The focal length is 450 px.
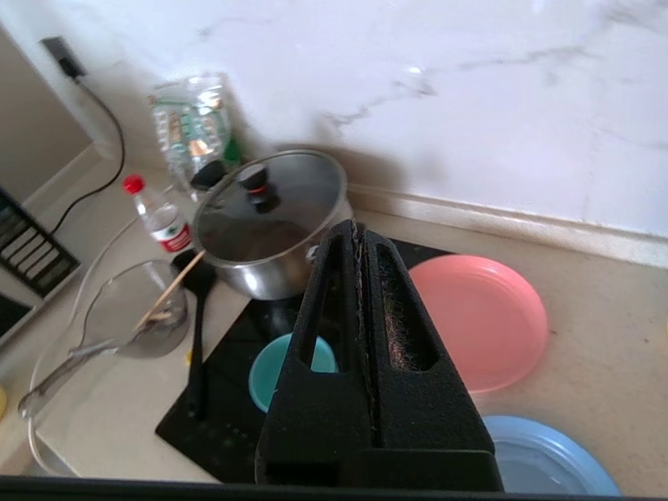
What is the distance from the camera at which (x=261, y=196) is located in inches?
25.24

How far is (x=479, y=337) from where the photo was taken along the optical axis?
56.1 cm

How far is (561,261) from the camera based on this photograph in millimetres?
604

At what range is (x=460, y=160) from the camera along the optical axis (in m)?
0.606

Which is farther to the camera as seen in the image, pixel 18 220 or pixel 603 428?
pixel 18 220

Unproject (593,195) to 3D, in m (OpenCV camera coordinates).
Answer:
(0.309, -0.066, 0.556)

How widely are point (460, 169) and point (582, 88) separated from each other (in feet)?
0.568

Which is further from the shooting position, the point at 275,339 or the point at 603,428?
the point at 275,339

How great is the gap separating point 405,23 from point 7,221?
65.6 centimetres

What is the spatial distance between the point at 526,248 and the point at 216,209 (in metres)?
0.441

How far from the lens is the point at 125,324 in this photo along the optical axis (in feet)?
2.229

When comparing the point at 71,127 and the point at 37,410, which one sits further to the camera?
the point at 71,127

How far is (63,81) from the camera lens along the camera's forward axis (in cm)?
91.4

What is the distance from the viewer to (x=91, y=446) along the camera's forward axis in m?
0.569

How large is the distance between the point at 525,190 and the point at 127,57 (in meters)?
0.671

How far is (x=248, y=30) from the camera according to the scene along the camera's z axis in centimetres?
60.4

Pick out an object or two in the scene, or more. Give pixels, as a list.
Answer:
- lidded pot [271, 220]
- teal bowl [276, 360]

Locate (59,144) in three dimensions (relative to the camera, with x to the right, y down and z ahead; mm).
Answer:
(-623, -241, 994)
